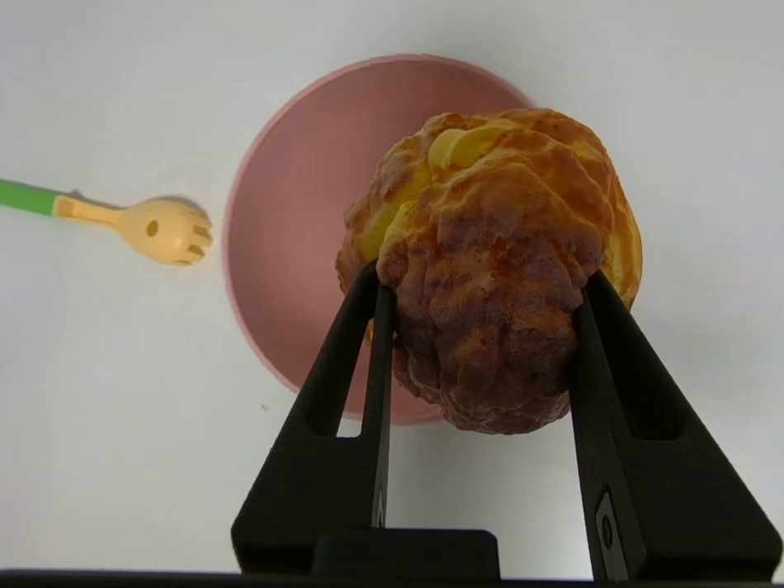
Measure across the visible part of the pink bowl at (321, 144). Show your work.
Physical size ≈ 13.5 cm
Edges: (237, 313), (442, 58)
Size in the image = √((442 - 237)² + (313 - 58)²) = 327 px
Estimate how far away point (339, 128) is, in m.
0.253
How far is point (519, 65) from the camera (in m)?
0.291
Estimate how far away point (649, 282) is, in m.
0.265
